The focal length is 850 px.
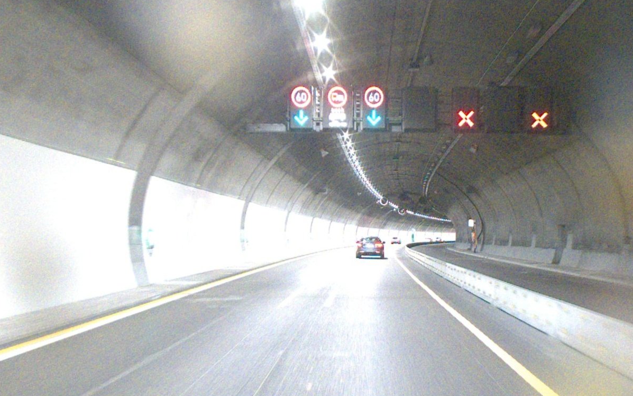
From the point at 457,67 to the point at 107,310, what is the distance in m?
21.9

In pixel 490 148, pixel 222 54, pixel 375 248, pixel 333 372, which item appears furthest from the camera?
pixel 375 248

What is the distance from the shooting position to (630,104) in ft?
88.8

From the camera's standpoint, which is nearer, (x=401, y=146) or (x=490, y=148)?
(x=490, y=148)

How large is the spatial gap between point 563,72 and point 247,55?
37.3 feet

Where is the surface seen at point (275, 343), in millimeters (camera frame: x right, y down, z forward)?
(-568, 1949, 11979)

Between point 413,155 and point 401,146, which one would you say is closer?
point 401,146

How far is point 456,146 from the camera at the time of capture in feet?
192

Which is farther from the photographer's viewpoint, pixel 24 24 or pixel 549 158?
pixel 549 158

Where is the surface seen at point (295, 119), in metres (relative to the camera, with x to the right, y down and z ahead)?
(-0.76, -2.74, 31.59)

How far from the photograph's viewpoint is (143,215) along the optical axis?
2507 centimetres

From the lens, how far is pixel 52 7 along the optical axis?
45.8 feet

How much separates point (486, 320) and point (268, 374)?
6606 mm

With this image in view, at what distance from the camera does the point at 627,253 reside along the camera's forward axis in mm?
32880

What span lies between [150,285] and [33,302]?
8.04m

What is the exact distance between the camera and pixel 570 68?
28425mm

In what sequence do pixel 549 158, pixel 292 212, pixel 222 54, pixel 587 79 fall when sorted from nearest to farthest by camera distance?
pixel 222 54, pixel 587 79, pixel 549 158, pixel 292 212

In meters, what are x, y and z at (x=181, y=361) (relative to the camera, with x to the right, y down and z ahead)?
(-1.62, 1.87, 10.33)

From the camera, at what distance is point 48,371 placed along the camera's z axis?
9684mm

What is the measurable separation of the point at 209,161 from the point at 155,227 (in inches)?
218

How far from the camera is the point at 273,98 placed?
32246 millimetres

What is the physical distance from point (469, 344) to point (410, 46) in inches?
833

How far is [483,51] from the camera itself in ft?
102
